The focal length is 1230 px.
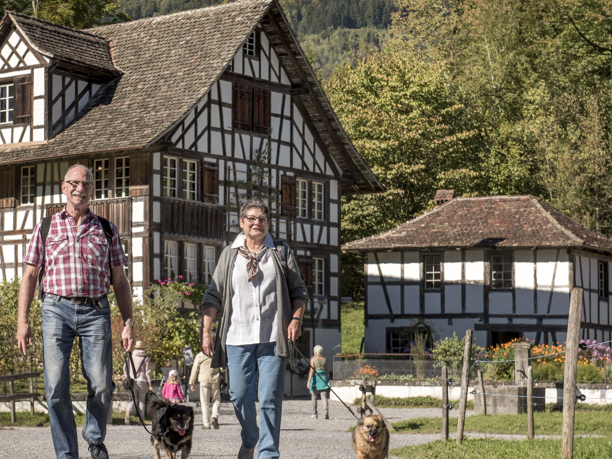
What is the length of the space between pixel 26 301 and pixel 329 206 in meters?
31.4

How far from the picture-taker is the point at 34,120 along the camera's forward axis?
35751mm

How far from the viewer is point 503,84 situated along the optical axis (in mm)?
54611

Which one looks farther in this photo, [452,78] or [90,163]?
[452,78]

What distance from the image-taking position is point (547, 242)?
3978 centimetres

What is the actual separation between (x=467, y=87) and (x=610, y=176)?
871 cm

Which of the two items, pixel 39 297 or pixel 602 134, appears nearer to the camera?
pixel 39 297

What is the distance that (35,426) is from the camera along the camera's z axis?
2272cm

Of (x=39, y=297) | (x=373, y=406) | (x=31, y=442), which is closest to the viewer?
(x=39, y=297)

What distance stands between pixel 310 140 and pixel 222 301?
29881 mm

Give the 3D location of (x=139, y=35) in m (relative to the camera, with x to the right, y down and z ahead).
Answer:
(-5.31, -6.17, 39.08)

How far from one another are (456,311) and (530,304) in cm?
245

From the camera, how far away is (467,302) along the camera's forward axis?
41.2 metres

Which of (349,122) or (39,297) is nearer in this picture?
(39,297)

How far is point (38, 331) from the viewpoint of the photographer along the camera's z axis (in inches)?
1077

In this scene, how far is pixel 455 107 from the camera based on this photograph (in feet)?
165

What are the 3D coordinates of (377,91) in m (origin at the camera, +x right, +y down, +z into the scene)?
(3.05, -5.87, 52.51)

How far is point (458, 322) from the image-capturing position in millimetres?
41344

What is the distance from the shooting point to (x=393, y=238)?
42.1m

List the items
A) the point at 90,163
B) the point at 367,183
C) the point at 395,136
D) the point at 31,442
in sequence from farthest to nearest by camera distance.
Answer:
the point at 395,136
the point at 367,183
the point at 90,163
the point at 31,442

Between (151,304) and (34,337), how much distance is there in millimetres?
5306

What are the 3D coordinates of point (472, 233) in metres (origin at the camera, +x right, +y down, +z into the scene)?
(5.60, 0.15, 41.40)

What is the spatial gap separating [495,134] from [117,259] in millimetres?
44898
